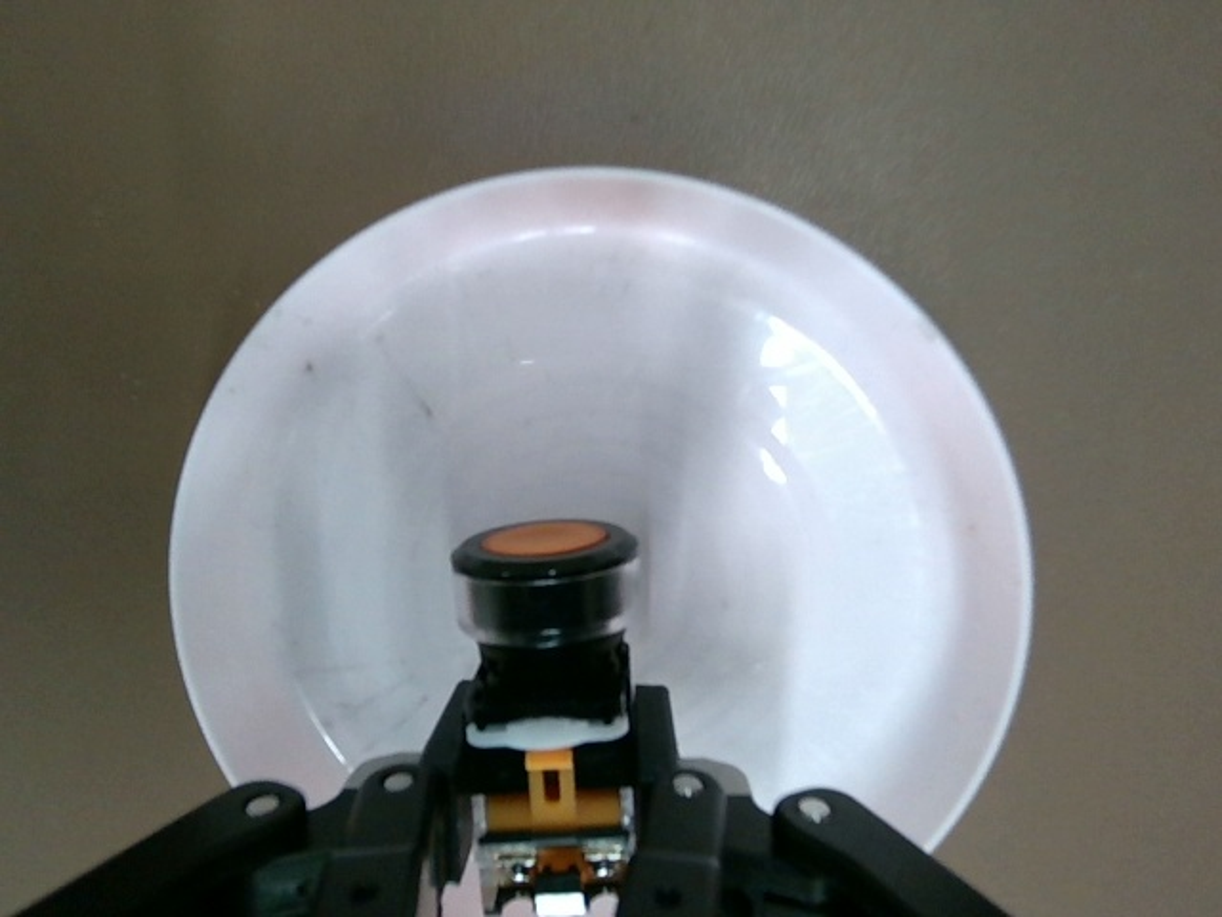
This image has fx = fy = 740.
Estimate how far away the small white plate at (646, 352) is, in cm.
15.5
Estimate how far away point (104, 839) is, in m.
0.198
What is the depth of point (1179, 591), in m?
0.171
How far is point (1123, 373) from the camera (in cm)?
16.3
